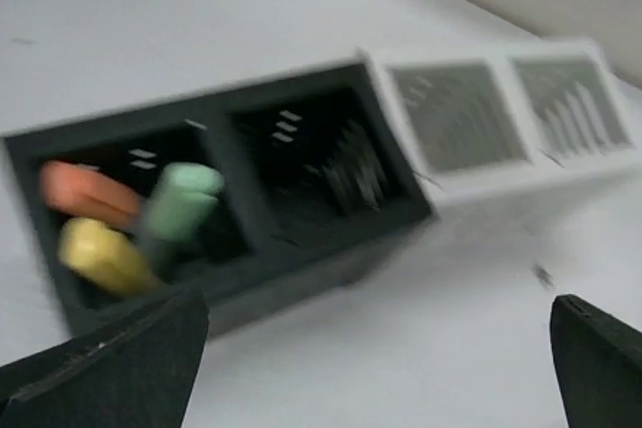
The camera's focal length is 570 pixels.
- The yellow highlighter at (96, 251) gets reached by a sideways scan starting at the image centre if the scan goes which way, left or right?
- left
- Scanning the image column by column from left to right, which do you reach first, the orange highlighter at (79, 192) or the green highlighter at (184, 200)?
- the orange highlighter
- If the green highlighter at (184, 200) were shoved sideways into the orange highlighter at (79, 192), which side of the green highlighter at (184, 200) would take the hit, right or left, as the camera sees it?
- left
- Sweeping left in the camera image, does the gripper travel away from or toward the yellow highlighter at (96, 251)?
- toward
